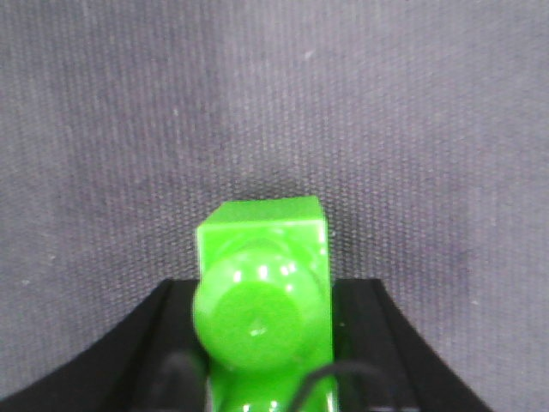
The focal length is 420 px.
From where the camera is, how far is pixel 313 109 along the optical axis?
13.1 centimetres

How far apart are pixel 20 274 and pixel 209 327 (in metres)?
0.093

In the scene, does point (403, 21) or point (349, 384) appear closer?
point (349, 384)

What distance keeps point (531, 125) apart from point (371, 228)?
56 mm

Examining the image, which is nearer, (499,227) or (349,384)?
(349,384)

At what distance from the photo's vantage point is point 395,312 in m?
0.089

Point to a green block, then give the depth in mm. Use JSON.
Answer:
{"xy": [267, 236], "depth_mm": 92}

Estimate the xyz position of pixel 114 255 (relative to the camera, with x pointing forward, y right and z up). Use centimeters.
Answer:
(14.5, -5.1, -2.3)

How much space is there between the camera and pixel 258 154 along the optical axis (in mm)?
134

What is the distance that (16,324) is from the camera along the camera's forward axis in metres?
0.145

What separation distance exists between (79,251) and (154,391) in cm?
8.8

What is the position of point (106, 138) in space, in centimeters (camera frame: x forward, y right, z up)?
(13.6, -5.1, 1.6)

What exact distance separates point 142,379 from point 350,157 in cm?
8.7

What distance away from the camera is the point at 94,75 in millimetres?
135

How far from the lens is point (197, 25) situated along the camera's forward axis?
130mm

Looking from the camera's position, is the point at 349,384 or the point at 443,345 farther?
the point at 443,345

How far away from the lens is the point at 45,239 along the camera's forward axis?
0.146m

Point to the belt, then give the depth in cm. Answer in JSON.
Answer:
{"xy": [274, 103], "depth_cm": 13.2}

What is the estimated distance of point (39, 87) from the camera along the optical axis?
0.447 feet
